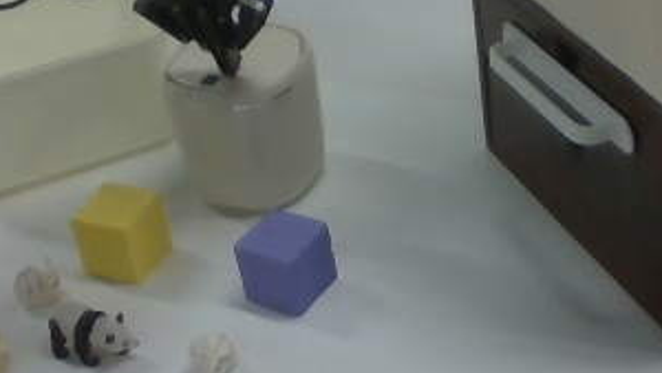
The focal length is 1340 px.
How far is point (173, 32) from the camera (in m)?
1.17
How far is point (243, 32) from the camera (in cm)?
113.5
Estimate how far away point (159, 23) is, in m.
1.16
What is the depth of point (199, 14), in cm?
111.9
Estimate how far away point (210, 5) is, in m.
1.12
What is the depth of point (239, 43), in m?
1.15
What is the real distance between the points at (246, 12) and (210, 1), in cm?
3.1
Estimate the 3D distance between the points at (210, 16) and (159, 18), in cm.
6.2
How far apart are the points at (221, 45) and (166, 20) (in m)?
0.05
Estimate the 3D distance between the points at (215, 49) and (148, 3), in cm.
7.1
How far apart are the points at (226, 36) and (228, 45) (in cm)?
0.9
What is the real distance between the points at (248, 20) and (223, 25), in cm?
3.9
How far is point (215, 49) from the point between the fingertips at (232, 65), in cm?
3.6
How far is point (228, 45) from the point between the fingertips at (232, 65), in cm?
4.6
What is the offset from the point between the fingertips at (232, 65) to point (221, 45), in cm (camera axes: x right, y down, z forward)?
-0.5, -1.4, -4.8
